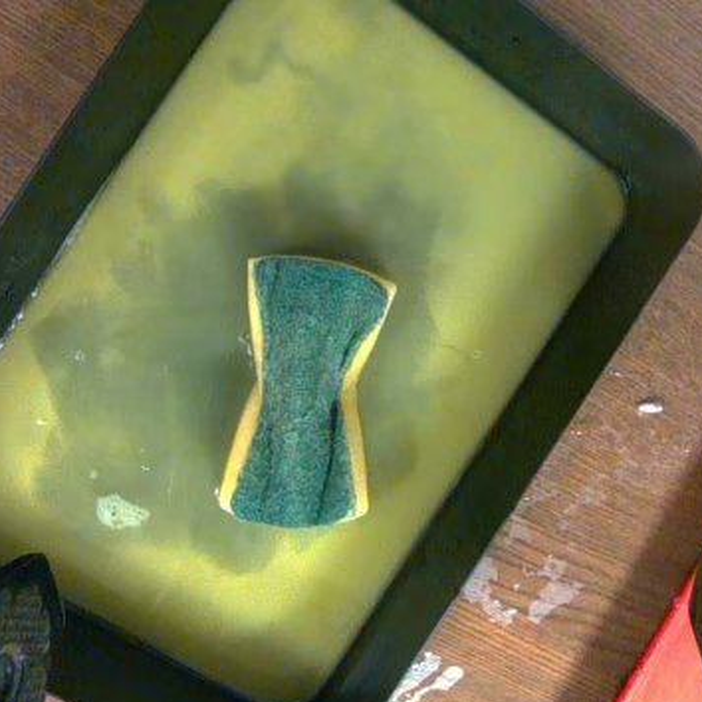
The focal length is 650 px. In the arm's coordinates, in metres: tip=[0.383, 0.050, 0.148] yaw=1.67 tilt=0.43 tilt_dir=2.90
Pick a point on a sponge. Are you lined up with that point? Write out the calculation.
Sponge: pixel (292, 486)
Spot straight below the gripper: (320, 440)
Offset right in the image ≈ -0.010 m
Offset up in the image ≈ -0.015 m
Image right, in the arm's axes = (cos(yaw), sin(yaw)) = (cos(1.67), sin(1.67)) = (-0.099, 0.995)
Image up, in the arm's axes = (-sin(yaw), cos(yaw)) = (-0.995, -0.099)
Move = offset right * image right + offset up * image up = -0.010 * (-0.099, 0.995) + (-0.015) * (-0.995, -0.099) = (0.016, -0.008) m
Target = tip + move = (0.383, 0.050) + (0.016, -0.008) = (0.399, 0.042) m
Distance to move = sqrt(0.016^2 + (-0.008)^2) = 0.018 m
Lined up (within 0.02 m)? 0.018 < 0.02, so yes
